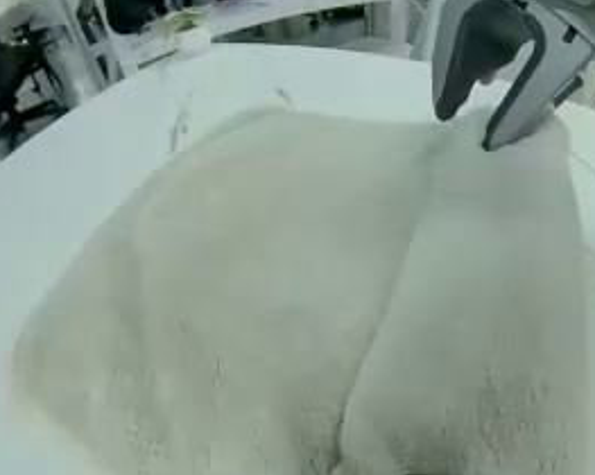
Is the spot at (182, 369) farther from the camera than the spot at (383, 231), or is it the other way around? The spot at (383, 231), it's more distant.
In this image, is the spot at (139, 401) over 70 millimetres away from the camera? Yes
the depth at the spot at (98, 385) (millimeters)? Roughly 155 millimetres from the viewpoint.
